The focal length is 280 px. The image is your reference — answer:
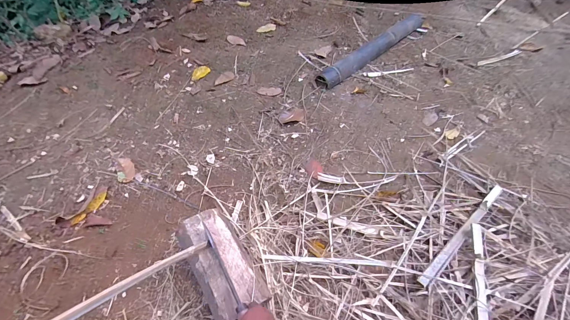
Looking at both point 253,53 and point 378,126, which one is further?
point 253,53

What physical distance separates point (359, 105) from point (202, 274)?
90.3 centimetres

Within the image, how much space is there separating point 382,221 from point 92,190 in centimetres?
90.7

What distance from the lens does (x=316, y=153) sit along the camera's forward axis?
3.332 ft

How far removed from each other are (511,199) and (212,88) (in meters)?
1.213

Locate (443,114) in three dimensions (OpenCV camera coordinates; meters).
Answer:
(0.678, -0.195, 1.188)

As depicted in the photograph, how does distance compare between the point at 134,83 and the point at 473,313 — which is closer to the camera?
the point at 473,313

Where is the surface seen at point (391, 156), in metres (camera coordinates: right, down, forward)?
(0.391, -0.015, 1.023)

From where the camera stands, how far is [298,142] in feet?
3.452

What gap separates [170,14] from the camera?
1.683 meters

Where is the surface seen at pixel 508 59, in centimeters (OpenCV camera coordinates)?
(118.5, -53.3, 147.1)

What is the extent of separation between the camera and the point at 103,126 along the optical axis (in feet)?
3.530

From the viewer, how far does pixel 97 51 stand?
1.403 metres

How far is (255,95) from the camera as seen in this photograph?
1210 mm

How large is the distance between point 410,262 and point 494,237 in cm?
25.7

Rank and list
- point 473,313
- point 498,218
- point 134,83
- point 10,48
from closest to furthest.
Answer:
1. point 473,313
2. point 498,218
3. point 134,83
4. point 10,48

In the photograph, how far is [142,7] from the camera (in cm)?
174.0

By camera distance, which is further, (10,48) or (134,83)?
(10,48)

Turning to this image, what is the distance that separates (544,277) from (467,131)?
602 mm

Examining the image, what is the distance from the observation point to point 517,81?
1.355 meters

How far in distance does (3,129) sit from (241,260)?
1.081 metres

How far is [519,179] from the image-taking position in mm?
997

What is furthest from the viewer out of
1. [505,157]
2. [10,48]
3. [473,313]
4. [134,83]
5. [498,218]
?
[10,48]
